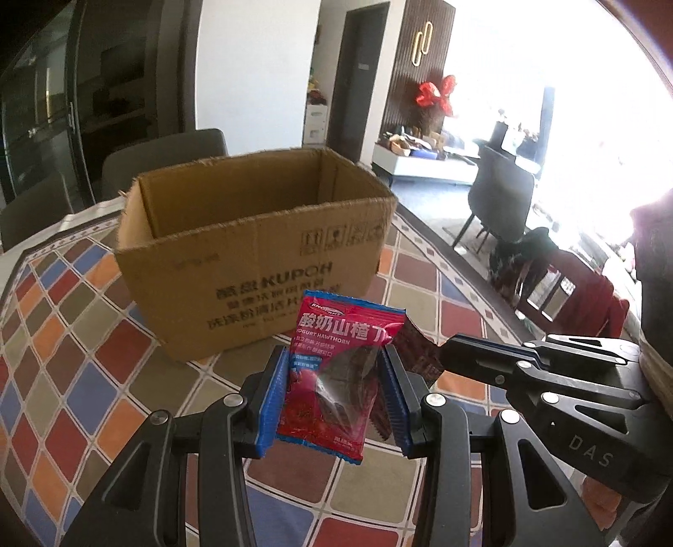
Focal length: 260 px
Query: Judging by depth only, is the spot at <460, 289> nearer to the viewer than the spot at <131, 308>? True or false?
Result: False
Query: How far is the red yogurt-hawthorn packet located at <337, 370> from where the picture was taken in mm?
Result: Around 115mm
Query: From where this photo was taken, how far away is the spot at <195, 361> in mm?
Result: Around 236mm
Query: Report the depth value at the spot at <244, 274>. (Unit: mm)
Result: Around 190mm
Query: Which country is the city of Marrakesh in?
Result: Marrakesh is in Morocco.
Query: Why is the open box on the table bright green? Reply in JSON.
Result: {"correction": "The open box on the table is brown, not green."}
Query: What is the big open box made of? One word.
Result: Cardboard
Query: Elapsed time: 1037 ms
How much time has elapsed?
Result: 1037 ms
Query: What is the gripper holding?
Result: It is holding a red snack packet with white Chinese lettering between its jaws.
